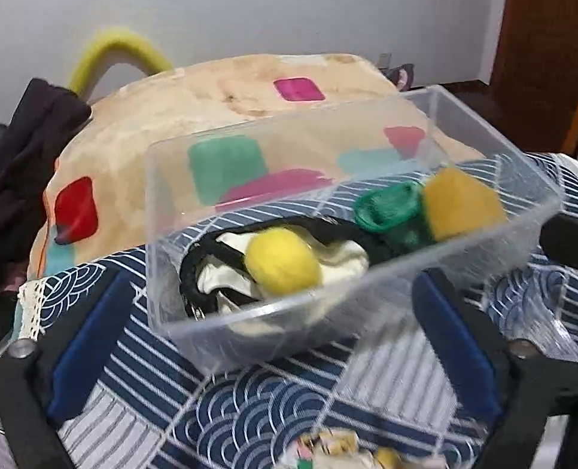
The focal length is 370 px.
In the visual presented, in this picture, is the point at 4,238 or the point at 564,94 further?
the point at 564,94

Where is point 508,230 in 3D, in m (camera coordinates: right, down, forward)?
(0.129, 0.003, 0.189)

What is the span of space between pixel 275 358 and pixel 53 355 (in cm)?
16.9

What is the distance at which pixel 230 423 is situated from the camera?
199 mm

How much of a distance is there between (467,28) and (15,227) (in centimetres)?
232.2

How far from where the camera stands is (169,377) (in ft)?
0.702

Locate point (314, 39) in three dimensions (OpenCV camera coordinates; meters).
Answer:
(0.122, -0.863, 1.476)

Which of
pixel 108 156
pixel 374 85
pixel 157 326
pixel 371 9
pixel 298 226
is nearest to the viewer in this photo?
pixel 157 326

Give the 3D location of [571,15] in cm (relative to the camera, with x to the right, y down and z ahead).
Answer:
(151.0, -104.1, 123.0)

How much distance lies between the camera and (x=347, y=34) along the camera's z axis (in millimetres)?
1521

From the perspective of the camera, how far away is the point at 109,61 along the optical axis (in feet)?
3.861

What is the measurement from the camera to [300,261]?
0.663 feet

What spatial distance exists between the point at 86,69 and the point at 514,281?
1465 mm

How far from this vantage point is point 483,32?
1.816 metres

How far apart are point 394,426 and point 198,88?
629mm

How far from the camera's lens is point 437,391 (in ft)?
0.669

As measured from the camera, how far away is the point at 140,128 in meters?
0.509

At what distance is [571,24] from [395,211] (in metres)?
2.026

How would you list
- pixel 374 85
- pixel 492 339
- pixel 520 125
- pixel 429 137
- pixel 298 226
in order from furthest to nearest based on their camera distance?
pixel 520 125
pixel 374 85
pixel 429 137
pixel 298 226
pixel 492 339

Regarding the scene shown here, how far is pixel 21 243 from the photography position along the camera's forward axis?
1.666ft

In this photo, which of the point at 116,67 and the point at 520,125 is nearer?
the point at 116,67

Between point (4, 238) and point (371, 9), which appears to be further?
point (371, 9)

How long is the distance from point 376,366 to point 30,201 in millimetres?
598
